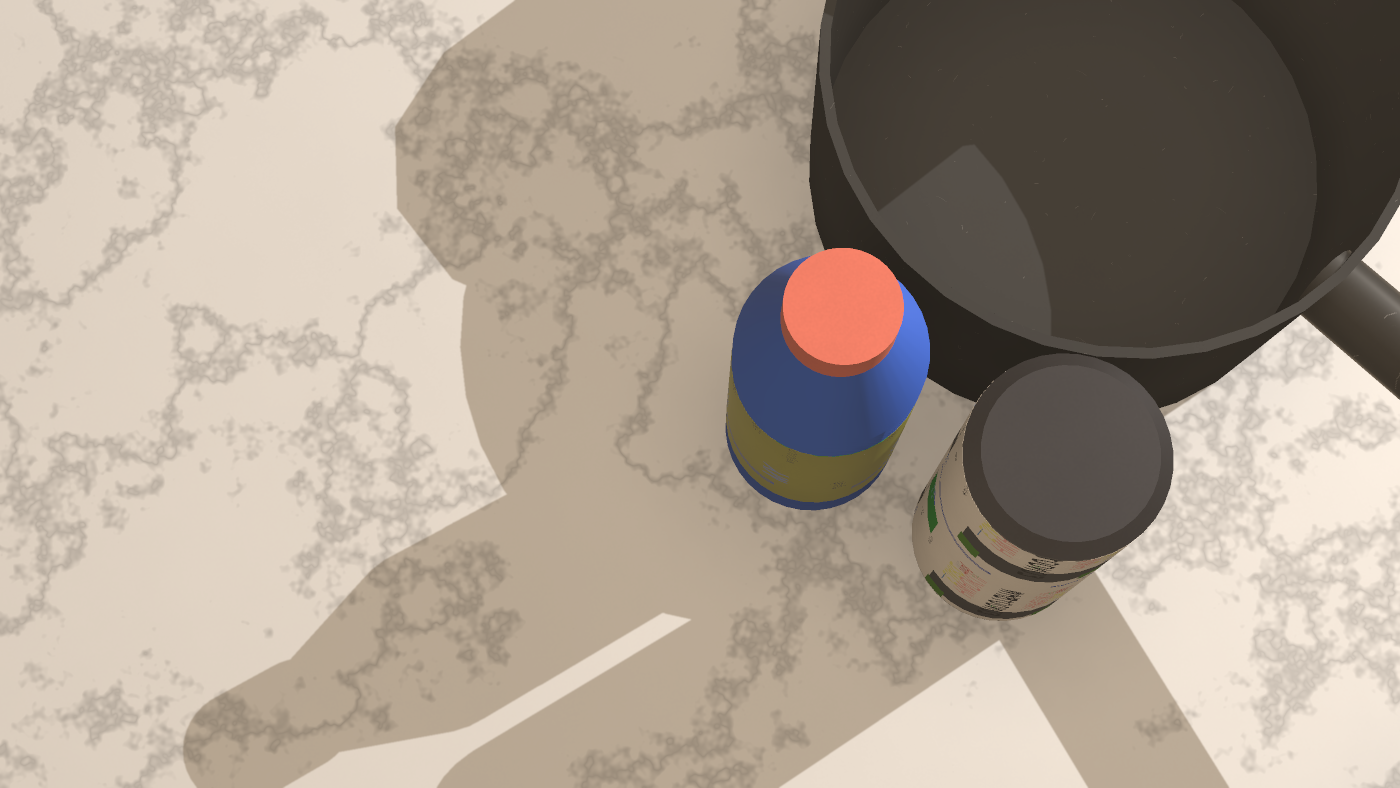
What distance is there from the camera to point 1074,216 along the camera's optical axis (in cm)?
69.8

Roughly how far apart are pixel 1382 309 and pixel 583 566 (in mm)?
247

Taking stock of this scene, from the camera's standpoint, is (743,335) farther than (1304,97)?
No

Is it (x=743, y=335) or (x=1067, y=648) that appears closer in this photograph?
(x=743, y=335)

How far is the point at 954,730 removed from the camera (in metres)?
0.67

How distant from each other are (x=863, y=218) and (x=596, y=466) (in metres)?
0.13

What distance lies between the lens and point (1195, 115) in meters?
0.71

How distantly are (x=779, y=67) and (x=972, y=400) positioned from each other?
0.12 meters

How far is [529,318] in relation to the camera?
2.276 ft

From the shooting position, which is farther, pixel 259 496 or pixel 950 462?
pixel 259 496

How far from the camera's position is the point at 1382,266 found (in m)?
0.70

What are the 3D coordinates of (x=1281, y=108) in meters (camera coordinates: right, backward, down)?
(0.186, -0.707, -0.092)

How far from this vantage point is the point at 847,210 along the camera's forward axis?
0.63 metres

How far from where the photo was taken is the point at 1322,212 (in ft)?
2.26

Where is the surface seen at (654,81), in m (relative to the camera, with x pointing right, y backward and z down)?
(-0.015, -0.711, -0.101)

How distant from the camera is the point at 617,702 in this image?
2.190ft

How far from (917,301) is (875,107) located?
106 millimetres
